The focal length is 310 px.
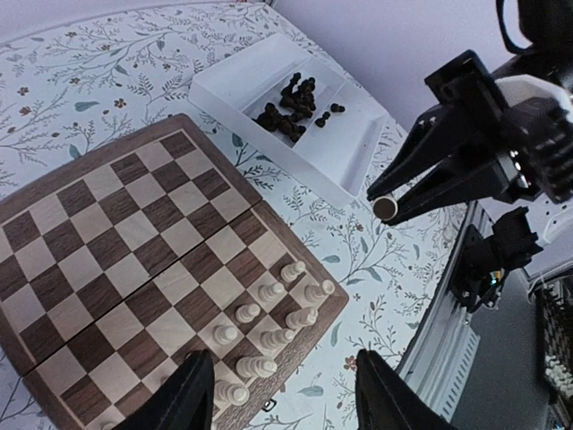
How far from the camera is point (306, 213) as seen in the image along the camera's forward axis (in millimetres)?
377

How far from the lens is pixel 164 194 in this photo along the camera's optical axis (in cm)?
27.7

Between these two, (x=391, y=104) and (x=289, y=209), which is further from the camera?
(x=391, y=104)

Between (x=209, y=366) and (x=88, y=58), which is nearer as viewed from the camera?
(x=209, y=366)

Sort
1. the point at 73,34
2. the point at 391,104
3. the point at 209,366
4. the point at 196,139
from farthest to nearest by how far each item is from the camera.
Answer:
the point at 391,104 → the point at 73,34 → the point at 196,139 → the point at 209,366

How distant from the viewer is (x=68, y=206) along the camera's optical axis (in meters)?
0.227

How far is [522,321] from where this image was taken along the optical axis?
504 mm

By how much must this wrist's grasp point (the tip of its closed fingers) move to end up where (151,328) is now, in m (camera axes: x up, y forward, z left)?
(-0.042, 0.122, 0.105)

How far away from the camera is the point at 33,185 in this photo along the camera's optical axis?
217 millimetres

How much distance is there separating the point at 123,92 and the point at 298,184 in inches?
10.37

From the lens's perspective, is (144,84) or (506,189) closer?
(506,189)

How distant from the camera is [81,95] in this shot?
0.310m

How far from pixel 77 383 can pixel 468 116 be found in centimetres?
31.7

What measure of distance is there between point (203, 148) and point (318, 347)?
0.247 m

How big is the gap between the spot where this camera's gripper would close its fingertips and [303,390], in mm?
215

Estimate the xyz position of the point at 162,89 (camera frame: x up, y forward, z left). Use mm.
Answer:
(165, 372, 165)

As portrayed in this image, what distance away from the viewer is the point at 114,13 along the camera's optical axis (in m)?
0.409

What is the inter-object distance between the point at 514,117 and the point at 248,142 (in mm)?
331

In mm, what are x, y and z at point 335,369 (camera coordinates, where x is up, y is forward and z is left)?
(-169, 291, -55)

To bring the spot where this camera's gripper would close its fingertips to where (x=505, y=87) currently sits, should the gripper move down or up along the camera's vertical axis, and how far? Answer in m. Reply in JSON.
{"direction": "up", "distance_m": 0.123}

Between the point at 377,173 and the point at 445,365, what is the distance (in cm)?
32.0

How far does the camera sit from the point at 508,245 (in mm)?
388

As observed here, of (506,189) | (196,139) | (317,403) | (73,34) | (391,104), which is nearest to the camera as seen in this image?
(506,189)

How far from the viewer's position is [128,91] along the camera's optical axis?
0.345 m

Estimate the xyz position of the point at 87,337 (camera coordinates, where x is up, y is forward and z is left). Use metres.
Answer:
(-0.097, 0.187, 0.151)

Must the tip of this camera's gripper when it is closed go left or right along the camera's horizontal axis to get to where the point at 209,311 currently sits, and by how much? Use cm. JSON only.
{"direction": "left", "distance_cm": 6.4}

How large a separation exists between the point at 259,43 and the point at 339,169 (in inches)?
10.19
